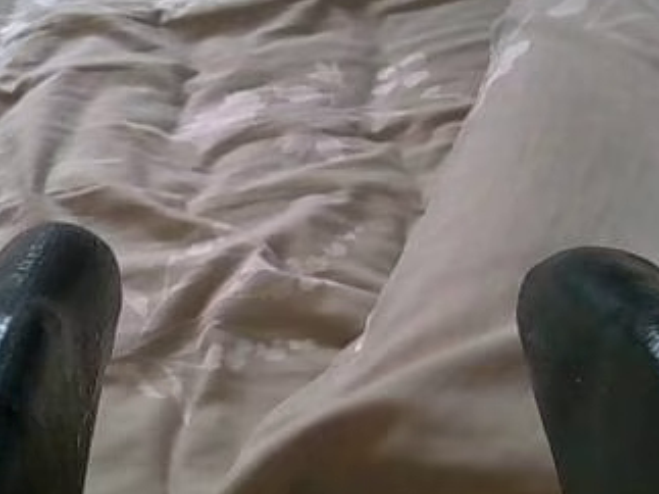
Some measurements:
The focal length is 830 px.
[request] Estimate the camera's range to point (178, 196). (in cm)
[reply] About 53.4 cm
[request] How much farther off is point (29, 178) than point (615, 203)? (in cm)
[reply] About 19.4 cm
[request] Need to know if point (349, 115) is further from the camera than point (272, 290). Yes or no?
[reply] Yes
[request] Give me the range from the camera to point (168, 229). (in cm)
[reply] About 51.2 cm
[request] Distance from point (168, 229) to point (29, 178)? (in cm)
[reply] About 11.7 cm
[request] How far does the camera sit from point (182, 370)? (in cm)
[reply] About 44.3 cm
